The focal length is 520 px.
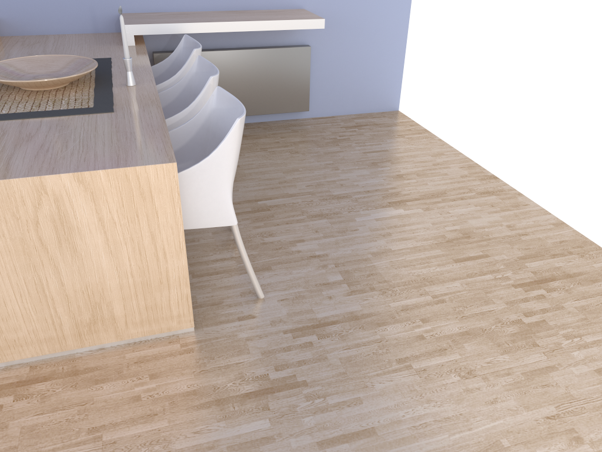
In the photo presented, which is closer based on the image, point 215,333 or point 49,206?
point 49,206

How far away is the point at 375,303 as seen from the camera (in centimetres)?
223

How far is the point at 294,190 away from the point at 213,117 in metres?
0.99

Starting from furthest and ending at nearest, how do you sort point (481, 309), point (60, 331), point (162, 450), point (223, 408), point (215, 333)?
point (481, 309) → point (215, 333) → point (60, 331) → point (223, 408) → point (162, 450)

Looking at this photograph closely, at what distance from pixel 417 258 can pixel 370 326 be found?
58cm

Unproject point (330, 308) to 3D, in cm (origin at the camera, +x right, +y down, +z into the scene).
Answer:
(12, 35, 219)

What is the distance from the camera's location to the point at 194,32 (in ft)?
10.8

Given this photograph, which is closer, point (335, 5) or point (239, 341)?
point (239, 341)

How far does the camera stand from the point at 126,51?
7.79 ft

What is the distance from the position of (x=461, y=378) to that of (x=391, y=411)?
1.03ft

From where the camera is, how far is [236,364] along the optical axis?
6.26 feet

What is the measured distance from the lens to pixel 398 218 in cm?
287

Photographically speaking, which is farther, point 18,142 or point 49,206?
point 18,142

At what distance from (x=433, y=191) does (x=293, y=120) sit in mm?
1519

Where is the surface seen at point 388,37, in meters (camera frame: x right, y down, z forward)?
(0.70, -1.51, 4.17)

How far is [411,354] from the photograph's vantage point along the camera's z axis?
1.97 metres

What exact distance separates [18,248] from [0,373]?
505 millimetres

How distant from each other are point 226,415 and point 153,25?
2.46 m

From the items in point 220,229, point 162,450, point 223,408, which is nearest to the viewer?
point 162,450

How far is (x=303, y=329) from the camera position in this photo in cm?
207

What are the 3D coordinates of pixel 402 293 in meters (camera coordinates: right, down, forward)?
(0.45, 0.30, 2.29)

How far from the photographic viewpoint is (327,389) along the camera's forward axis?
1813 mm

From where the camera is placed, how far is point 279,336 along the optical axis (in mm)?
2039
